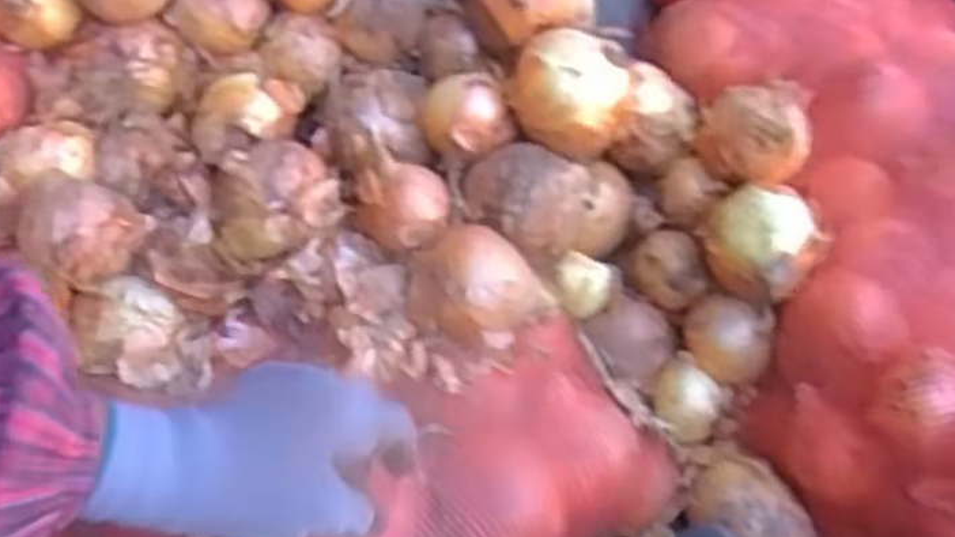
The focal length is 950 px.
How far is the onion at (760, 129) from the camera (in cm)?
81.3
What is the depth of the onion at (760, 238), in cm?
78.1
